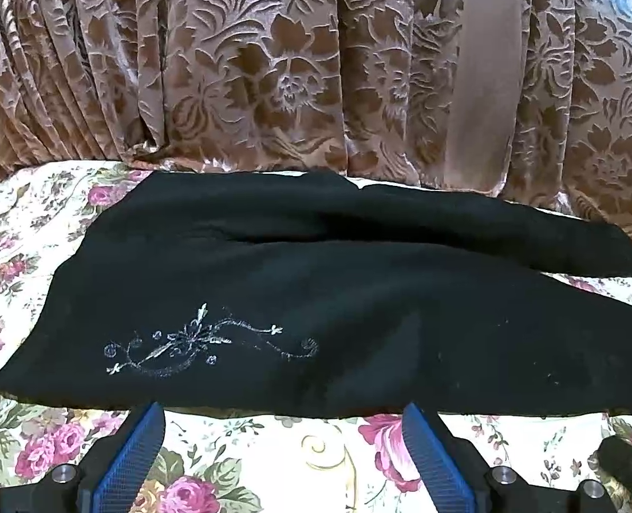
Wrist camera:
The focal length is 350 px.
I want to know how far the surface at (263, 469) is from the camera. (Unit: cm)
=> 17.2
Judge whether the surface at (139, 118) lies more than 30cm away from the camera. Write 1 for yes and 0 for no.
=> 1
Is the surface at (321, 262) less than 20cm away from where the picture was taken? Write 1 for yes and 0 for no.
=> 0
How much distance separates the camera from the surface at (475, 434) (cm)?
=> 19.5
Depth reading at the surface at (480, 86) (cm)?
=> 42.9
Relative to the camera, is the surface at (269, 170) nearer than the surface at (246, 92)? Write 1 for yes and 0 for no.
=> 0
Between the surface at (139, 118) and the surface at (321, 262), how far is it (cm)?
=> 41.3
